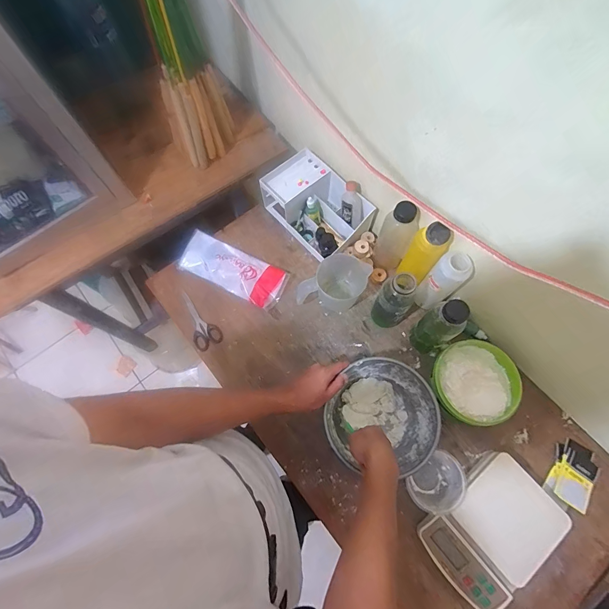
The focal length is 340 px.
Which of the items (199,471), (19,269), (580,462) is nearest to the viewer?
(199,471)

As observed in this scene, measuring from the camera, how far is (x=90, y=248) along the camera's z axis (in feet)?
2.393

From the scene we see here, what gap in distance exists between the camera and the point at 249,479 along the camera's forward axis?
0.460 metres

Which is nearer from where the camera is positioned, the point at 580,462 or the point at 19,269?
the point at 580,462

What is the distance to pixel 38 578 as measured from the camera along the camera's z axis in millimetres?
194

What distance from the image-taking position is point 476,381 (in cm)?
64.7

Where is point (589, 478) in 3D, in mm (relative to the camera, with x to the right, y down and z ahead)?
(531, 325, 632)

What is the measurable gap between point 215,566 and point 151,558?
76 mm

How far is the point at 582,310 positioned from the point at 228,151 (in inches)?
30.69

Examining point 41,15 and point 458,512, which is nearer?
point 458,512

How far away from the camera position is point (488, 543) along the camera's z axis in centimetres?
56.6

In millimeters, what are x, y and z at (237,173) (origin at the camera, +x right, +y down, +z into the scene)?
(-156, -307, 792)

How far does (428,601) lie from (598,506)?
1.169ft

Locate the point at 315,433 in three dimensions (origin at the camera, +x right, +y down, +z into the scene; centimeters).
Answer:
(2.2, 25.3, 66.4)

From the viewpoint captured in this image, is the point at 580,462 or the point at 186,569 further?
the point at 580,462

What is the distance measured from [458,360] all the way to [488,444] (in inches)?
6.45

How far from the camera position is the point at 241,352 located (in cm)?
73.2

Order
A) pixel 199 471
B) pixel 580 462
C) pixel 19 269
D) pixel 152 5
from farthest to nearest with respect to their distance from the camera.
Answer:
pixel 19 269 > pixel 580 462 > pixel 152 5 > pixel 199 471

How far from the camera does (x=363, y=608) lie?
31.2cm

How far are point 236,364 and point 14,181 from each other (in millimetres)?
578

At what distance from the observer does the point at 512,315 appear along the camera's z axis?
631mm

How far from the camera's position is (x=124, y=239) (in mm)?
750

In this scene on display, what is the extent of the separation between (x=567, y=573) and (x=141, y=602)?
70.8 centimetres
